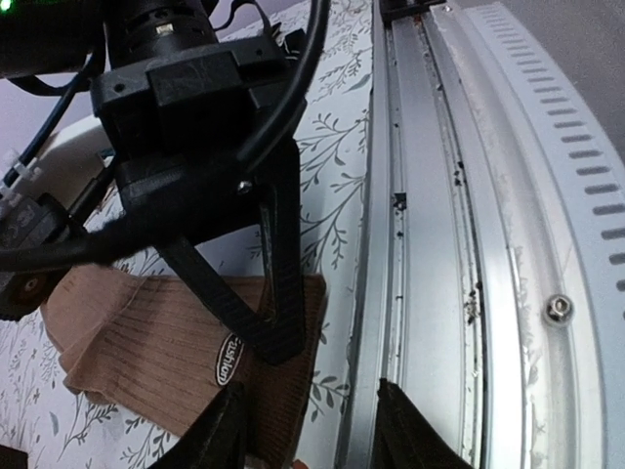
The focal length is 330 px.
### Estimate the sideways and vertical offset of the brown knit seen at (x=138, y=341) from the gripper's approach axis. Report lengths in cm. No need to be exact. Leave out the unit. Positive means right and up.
-10, -4

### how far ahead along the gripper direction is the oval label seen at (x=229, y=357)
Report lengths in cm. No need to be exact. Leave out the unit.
3

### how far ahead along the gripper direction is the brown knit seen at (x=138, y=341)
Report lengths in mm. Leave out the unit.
56

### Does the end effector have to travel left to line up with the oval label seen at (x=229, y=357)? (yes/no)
yes

